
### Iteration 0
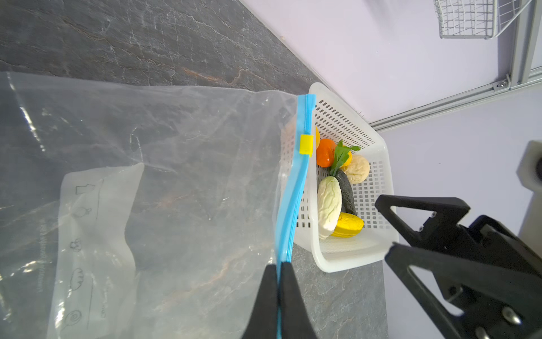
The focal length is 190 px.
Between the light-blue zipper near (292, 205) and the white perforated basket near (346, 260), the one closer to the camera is the light-blue zipper.
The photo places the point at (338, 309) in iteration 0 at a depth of 42.4 cm.

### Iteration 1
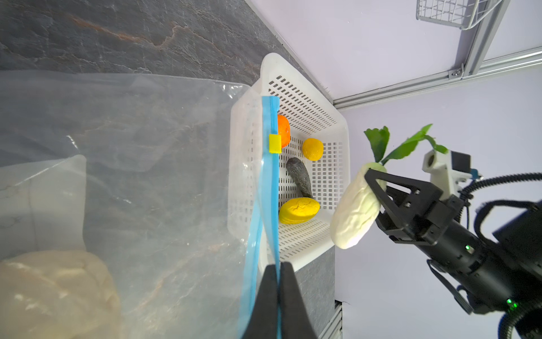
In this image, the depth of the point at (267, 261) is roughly 18.1 cm.
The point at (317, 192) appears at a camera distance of 50.5 cm.
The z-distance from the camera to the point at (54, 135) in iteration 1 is 16.0 cm.
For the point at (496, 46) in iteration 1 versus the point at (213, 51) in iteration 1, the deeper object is the point at (496, 46) in iteration 1.

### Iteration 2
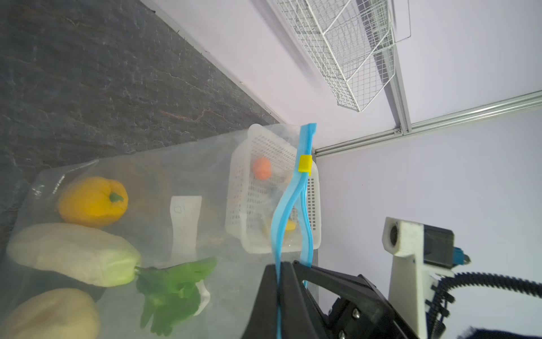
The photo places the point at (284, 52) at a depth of 51.7 cm.
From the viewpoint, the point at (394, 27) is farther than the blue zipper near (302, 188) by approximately 27.7 cm.
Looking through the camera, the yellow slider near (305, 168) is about 15.5 cm away.
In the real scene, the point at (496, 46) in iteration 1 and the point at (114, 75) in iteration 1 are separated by 81.1 cm, point to point.
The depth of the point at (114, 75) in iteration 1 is 19.4 cm.

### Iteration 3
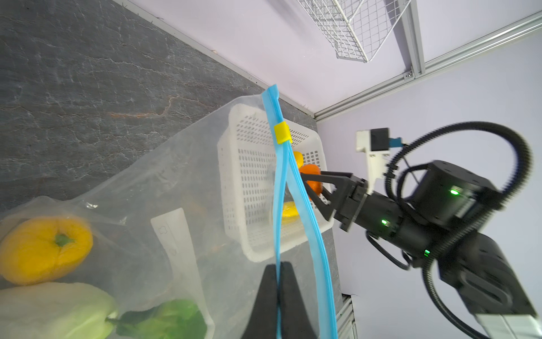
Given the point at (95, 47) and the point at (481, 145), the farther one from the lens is the point at (481, 145).
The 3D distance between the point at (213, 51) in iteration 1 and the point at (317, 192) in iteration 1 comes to 37.4 cm.

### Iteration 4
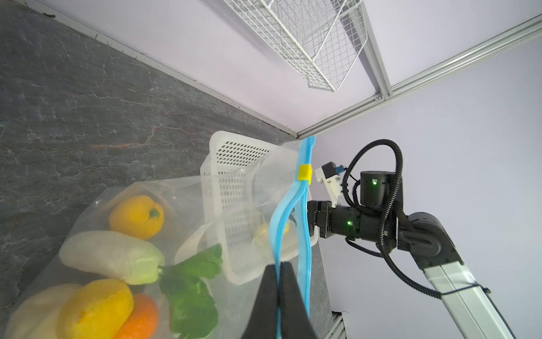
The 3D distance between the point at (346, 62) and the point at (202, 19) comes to 38.4 cm.
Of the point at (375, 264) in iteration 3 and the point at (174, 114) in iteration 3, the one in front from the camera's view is the point at (174, 114) in iteration 3.
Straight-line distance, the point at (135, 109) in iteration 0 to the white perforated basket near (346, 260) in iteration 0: 33.1 cm.
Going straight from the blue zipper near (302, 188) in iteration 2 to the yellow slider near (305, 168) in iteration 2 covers 1.7 cm.
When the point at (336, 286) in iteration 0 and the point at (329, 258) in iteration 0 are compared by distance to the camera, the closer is the point at (329, 258) in iteration 0.
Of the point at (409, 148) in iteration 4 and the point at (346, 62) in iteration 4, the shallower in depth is the point at (346, 62) in iteration 4.
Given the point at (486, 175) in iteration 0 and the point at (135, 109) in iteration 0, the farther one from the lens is the point at (486, 175) in iteration 0.
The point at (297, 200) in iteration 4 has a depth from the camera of 11.3 cm.
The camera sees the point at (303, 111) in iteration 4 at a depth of 76.8 cm.
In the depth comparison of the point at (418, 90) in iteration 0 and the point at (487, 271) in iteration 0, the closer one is the point at (487, 271) in iteration 0.
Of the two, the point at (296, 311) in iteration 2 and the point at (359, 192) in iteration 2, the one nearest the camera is the point at (296, 311) in iteration 2.
